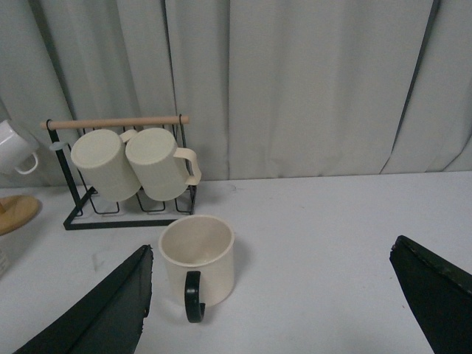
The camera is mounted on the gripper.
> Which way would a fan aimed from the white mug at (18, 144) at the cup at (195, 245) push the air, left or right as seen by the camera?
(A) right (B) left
A
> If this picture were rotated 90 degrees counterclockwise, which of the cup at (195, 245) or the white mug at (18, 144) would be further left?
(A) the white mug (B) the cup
A
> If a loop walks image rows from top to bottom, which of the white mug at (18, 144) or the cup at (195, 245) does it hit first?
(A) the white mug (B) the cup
A
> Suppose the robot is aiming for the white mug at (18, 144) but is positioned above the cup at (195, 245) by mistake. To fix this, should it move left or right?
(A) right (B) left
B
